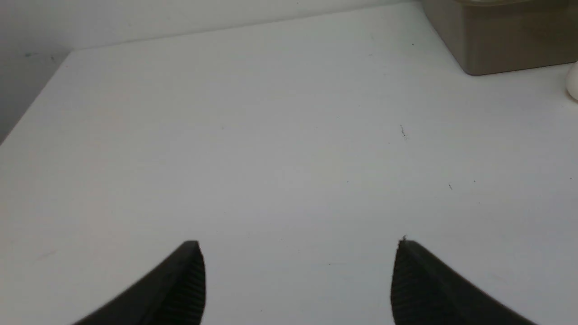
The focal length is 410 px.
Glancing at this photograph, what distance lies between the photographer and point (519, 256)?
25.3cm

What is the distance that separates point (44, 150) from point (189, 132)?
0.140m

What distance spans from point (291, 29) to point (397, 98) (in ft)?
0.656

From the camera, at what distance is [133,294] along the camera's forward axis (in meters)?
0.085

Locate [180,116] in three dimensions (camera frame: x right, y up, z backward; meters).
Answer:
(-0.110, 0.051, -0.407)

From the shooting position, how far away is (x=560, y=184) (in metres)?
0.289

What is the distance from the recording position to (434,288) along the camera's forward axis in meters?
0.090

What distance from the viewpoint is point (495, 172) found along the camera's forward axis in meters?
0.305

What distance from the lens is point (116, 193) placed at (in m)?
0.336

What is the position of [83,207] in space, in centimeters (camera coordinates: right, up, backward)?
(-16.7, -3.2, -32.9)

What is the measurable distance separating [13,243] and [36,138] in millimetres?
138

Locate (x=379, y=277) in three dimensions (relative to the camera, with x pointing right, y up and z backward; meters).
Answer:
(0.055, -0.068, -0.253)

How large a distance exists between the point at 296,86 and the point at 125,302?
358 millimetres

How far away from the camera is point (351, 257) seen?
26.6cm

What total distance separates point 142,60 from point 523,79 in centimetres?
42.3

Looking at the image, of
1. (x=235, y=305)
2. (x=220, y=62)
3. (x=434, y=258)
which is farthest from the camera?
(x=220, y=62)

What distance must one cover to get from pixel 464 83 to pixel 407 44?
0.095 m

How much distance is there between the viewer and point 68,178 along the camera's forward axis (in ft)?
1.173

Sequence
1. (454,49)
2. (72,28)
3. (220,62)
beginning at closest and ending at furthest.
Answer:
(454,49) → (220,62) → (72,28)

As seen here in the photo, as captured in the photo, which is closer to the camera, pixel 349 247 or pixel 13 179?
pixel 349 247

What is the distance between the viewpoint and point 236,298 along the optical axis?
0.254m

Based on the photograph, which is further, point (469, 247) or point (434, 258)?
point (469, 247)

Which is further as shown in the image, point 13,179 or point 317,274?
point 13,179
